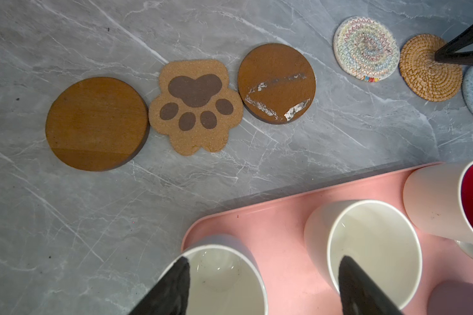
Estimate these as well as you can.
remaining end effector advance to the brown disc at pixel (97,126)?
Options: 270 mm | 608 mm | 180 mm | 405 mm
180 mm
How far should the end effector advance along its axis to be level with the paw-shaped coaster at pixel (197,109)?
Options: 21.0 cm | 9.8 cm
21.0 cm
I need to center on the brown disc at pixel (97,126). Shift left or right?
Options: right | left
left
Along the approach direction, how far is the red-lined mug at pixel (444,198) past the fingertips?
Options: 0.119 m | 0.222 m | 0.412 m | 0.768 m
0.119 m
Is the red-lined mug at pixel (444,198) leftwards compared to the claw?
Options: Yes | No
No
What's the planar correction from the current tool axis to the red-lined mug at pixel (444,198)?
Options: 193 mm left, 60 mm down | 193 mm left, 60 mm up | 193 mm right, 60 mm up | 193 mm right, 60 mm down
193 mm right, 60 mm down
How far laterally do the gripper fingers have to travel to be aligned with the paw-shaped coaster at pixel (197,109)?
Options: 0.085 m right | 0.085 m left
0.085 m left
